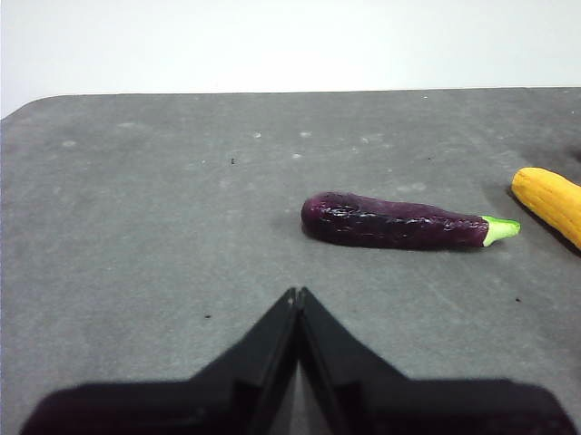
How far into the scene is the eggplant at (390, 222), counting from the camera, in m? About 0.334 m from the camera.
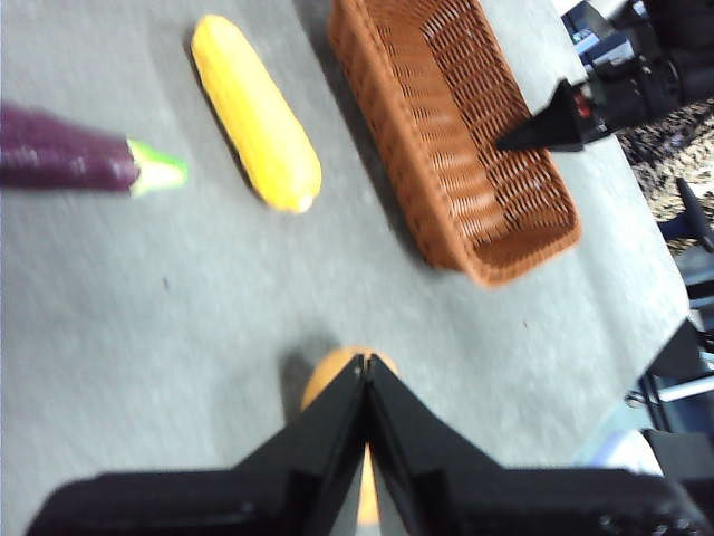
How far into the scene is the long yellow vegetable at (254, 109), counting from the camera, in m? About 0.319 m from the camera.
